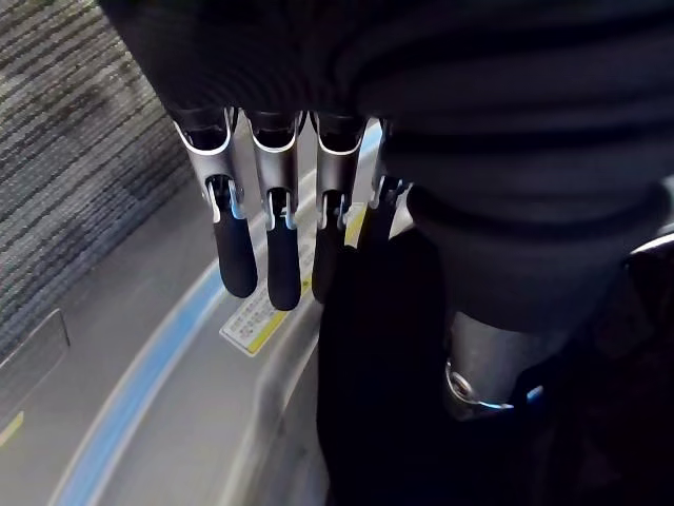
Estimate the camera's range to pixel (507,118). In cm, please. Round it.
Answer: 4
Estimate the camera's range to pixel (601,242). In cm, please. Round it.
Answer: 5
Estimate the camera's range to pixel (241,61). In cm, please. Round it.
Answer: 5
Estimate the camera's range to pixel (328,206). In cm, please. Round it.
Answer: 12
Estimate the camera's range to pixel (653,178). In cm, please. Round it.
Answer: 4
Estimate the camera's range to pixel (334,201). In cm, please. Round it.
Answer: 11
